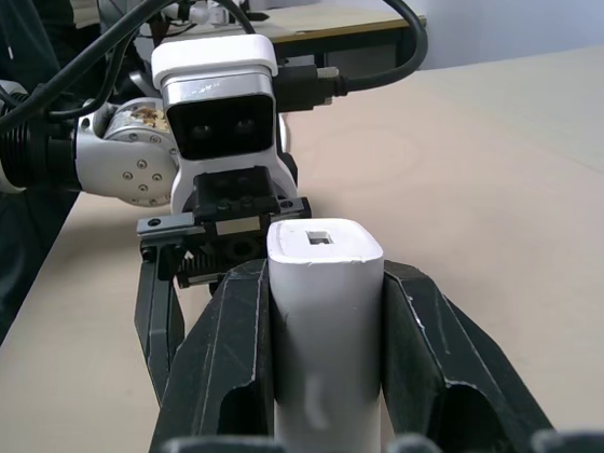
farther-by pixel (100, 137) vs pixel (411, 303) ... 0.191 m
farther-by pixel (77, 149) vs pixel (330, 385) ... 0.176 m
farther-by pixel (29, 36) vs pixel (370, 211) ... 0.536 m
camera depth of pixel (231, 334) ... 0.066 m
